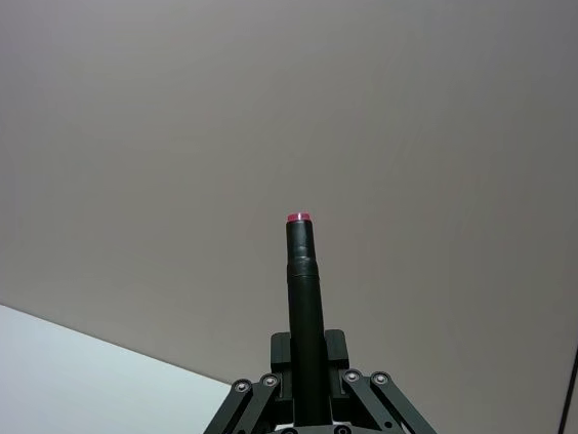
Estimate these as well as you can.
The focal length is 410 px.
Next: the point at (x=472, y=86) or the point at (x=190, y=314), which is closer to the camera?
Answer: point at (x=472, y=86)
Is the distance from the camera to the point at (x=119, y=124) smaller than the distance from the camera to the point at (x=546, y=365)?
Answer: No.
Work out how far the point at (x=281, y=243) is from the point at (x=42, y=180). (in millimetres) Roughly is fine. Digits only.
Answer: 400
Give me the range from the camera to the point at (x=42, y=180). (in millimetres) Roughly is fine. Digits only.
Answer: 606
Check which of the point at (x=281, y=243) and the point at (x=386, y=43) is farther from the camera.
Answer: point at (x=281, y=243)
